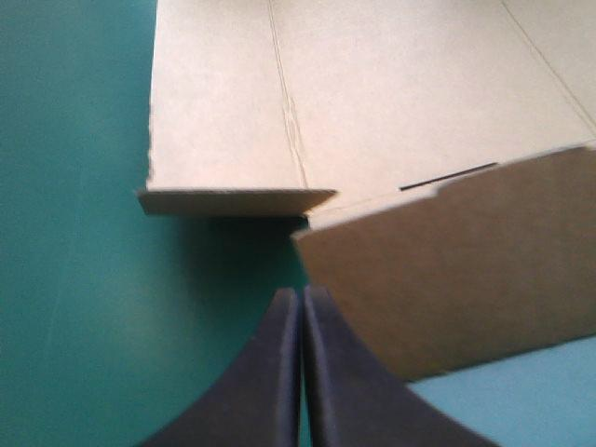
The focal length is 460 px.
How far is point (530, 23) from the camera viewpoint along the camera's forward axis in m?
0.346

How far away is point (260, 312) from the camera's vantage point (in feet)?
0.859

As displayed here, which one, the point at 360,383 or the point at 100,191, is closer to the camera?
the point at 360,383

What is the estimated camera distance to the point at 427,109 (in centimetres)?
31.9

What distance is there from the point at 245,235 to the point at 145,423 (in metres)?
0.117

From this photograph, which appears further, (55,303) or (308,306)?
(55,303)

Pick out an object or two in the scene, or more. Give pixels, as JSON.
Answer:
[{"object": "raised wall", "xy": [457, 269]}]

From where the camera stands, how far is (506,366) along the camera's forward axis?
221mm

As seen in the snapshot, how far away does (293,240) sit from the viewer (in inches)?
10.18

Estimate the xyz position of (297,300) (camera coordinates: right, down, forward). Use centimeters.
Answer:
(0.1, 2.3, 10.7)

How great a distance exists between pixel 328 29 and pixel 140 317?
0.274 m

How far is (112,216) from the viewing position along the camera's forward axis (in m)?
0.328

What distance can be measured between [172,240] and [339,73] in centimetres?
17.9

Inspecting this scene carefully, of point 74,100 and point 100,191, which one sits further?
point 74,100

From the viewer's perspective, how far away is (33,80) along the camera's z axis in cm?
45.2

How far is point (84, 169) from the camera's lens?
36.2 centimetres

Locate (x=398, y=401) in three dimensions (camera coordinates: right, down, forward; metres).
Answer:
(0.015, 0.030, 0.068)

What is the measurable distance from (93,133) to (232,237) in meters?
0.174
